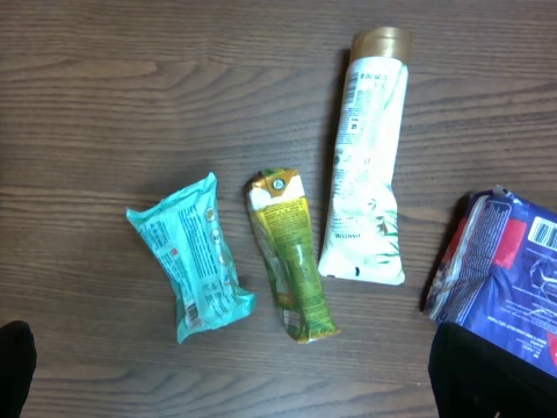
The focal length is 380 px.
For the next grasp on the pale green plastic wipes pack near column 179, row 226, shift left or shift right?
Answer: Left.
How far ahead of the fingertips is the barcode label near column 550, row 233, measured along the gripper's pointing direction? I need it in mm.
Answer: Around 174 mm.
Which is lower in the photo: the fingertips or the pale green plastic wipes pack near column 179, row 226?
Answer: The fingertips.
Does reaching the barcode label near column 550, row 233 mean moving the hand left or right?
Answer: Right.
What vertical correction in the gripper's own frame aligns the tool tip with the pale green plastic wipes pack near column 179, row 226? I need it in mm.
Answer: 81 mm down.
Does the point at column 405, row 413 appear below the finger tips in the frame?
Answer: Yes.
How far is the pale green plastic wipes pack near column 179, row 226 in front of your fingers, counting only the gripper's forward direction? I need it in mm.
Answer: Around 210 mm.
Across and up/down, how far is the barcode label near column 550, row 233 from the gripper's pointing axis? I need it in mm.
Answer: 245 mm right, 67 mm down.
